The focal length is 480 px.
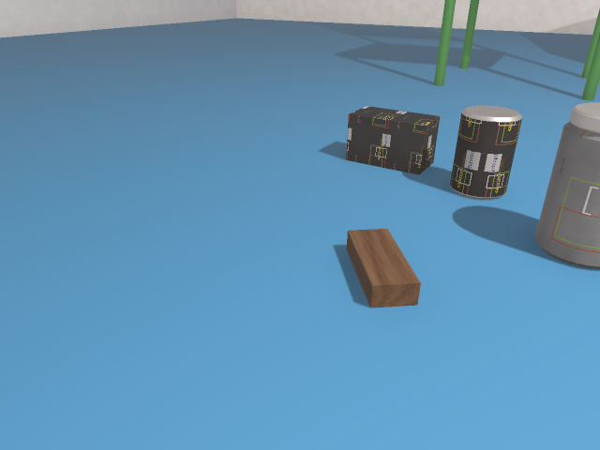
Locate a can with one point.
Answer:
(485, 151)

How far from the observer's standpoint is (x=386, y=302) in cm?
41.8

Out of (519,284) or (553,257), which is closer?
(519,284)

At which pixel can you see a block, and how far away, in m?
[382,269], 0.432 m

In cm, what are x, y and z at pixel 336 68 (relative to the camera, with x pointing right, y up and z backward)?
(12.3, 53.4, -163.5)

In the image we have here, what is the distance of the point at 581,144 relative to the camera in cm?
44.5

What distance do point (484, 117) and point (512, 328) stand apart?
299 millimetres

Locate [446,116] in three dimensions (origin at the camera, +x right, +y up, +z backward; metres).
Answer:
(0.321, 0.237, -1.045)

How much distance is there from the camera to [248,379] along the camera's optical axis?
34.2cm

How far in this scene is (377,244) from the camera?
1.557ft

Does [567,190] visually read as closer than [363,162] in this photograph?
Yes

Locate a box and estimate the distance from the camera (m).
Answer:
(392, 139), 0.718 m

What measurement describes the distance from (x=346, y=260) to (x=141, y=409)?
24.8 cm

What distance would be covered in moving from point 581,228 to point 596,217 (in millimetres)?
17

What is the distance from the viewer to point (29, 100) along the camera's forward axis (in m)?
1.14

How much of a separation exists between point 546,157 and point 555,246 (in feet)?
1.20

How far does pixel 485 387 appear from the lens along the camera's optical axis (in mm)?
337

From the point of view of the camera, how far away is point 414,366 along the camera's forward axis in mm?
355

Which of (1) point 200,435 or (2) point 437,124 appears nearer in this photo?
(1) point 200,435

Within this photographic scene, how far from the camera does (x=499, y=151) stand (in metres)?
0.60
